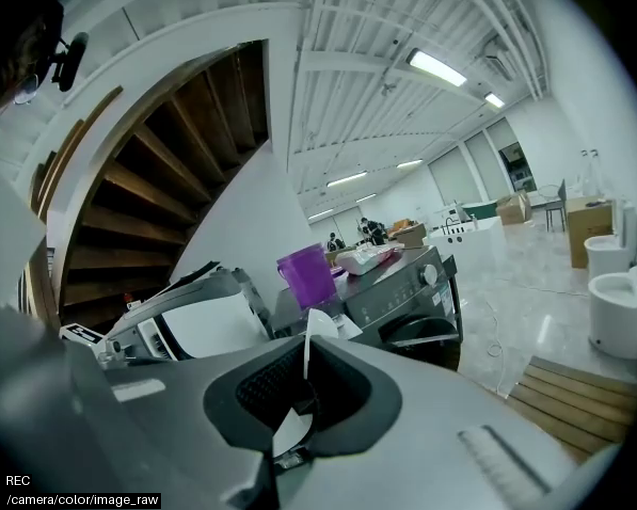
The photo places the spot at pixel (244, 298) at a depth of 68.7 centimetres.
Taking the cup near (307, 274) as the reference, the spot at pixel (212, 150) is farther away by 76.0 centimetres.
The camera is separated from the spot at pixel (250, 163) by 171.7 centimetres.
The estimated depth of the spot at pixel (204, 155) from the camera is 105.7 centimetres.
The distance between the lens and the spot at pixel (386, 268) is 50.9 centimetres.
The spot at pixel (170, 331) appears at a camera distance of 38.0 centimetres.
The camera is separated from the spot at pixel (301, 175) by 332.5 centimetres.
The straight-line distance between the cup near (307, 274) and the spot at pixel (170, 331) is 50.2 centimetres.
